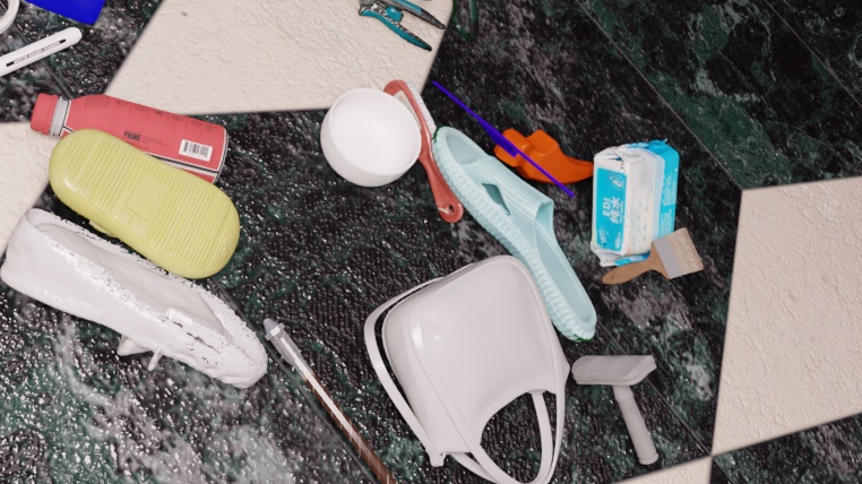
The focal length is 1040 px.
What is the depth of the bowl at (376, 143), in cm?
109.1
